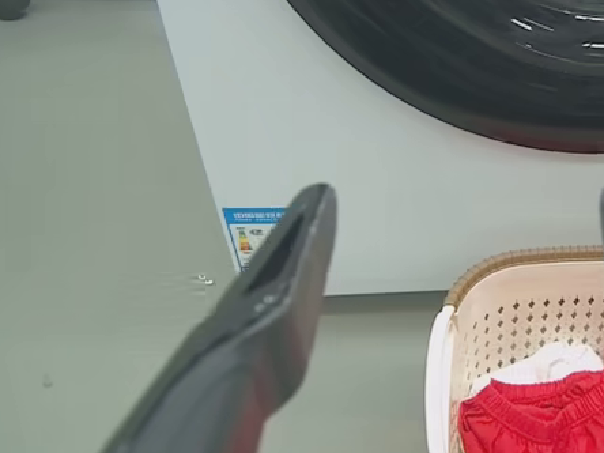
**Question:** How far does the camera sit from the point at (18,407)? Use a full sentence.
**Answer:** Measured from the camera, the point at (18,407) is 692 millimeters away.

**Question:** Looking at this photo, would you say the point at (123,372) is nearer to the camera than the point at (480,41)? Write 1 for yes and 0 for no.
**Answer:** 0

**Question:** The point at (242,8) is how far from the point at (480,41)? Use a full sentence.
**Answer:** The distance from the point at (480,41) to the point at (242,8) is 170 millimeters.

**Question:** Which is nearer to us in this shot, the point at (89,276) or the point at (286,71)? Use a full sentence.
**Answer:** Of the point at (89,276) and the point at (286,71), the one in front from the camera's view is the point at (286,71).

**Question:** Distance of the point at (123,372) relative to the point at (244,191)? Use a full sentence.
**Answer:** A straight line from the point at (244,191) to the point at (123,372) would be 224 millimeters long.

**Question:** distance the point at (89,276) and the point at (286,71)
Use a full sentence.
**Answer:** A straight line from the point at (89,276) to the point at (286,71) would be 406 millimeters long.

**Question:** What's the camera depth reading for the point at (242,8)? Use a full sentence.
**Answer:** The range from the camera to the point at (242,8) is 486 millimeters.

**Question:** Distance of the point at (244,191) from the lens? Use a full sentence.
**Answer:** The estimated depth of the point at (244,191) from the camera is 621 millimeters.

